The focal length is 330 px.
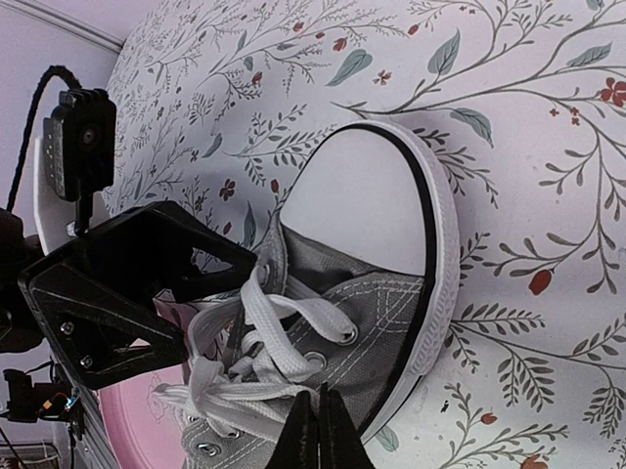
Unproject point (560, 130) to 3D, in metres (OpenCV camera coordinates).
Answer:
(0.106, -0.044, 0.112)

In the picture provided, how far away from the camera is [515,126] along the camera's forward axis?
0.411ft

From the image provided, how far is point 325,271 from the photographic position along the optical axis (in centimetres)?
12.3

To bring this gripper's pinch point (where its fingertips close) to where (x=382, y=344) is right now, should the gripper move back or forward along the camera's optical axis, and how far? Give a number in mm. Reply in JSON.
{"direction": "forward", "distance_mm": 19}

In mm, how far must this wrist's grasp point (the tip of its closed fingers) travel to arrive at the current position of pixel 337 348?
23

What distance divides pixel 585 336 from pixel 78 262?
23.5 centimetres

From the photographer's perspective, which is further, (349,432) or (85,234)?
(85,234)

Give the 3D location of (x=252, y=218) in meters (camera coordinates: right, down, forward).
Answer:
(-0.040, -0.009, 0.213)

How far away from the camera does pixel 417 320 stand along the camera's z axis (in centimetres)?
11.3

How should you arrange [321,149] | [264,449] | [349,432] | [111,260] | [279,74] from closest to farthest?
[349,432]
[264,449]
[321,149]
[111,260]
[279,74]

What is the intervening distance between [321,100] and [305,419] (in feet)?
0.586

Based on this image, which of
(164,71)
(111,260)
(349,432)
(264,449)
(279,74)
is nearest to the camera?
(349,432)

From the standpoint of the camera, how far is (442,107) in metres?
0.149

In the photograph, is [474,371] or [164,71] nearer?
[474,371]

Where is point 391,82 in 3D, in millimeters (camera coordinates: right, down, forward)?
(43, -83, 169)

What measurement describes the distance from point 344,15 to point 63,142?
19.4 cm

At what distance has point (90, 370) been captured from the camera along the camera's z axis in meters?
0.126

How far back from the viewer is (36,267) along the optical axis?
12.9cm

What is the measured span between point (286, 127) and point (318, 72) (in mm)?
43

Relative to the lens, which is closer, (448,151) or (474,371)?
(474,371)

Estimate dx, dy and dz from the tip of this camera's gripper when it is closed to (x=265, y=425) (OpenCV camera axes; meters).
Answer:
(-0.019, 0.015, 0.010)

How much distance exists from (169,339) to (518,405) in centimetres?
14.1

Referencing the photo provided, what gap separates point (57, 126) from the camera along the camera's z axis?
11.4 cm

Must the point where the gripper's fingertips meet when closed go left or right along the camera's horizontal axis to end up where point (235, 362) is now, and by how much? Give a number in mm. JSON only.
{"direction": "left", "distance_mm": 31}

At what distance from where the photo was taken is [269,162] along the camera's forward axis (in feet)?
0.703

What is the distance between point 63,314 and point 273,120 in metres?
0.175

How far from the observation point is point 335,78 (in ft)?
0.636
